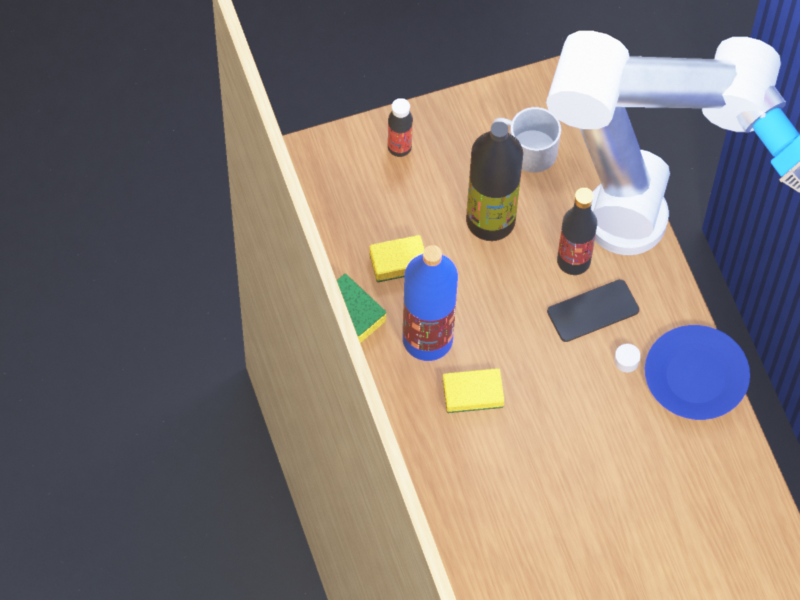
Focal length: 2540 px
Distance of the phone at (x=593, y=310) from the lens? Round it. Approx. 439 cm.
Looking from the camera, how much further away is the point at (x=210, y=48) than the bottle at (x=577, y=235)? Round it. Approx. 141 cm.
Estimate the distance between the camera and the mug at (x=536, y=137). Round it. Approx. 455 cm.
Say the depth of the sponge at (x=473, y=390). Round it. Approx. 430 cm.
Depth reading at the point at (x=629, y=243)? Round it. Approx. 442 cm.
How far back from the lens is the point at (x=490, y=404)? Round it. Approx. 430 cm.
